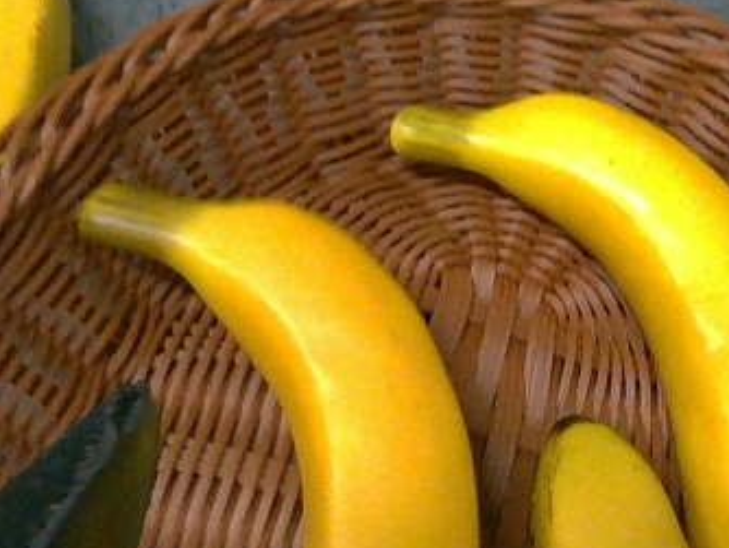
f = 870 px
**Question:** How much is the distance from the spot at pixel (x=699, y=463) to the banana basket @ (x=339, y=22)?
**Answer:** About 152 millimetres.

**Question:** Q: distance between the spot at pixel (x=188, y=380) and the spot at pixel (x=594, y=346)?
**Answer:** About 116 millimetres.

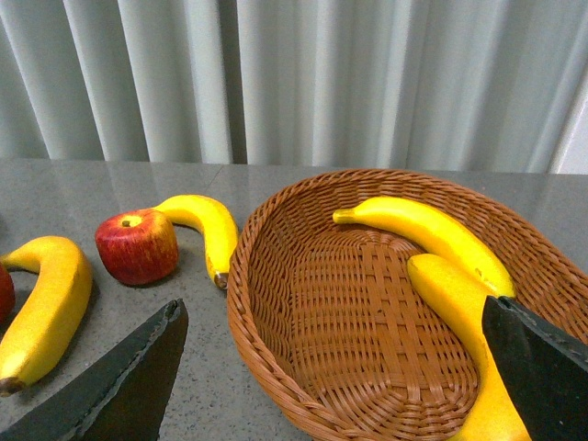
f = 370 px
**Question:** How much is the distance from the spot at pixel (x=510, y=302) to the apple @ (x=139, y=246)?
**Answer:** About 306 millimetres.

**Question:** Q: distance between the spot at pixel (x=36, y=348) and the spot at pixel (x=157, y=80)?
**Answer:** About 472 millimetres.

